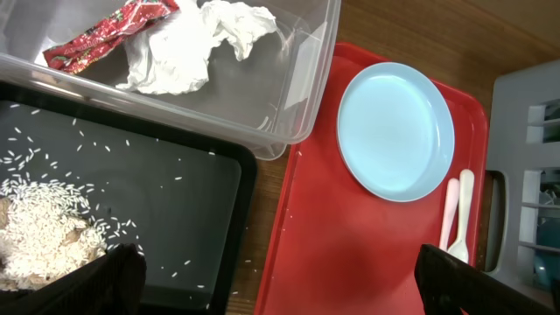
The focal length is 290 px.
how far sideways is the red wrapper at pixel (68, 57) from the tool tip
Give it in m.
left by 0.200
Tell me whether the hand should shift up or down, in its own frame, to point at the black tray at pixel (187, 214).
down
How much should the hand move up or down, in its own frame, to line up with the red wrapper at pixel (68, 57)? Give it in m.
up by 0.041
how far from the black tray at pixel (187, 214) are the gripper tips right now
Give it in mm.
231
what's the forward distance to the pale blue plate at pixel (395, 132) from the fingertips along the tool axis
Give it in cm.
29.6
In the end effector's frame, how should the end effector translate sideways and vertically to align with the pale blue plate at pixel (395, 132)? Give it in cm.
right by 15.9, down by 6.8
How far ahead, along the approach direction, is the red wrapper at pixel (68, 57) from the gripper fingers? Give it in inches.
8.2
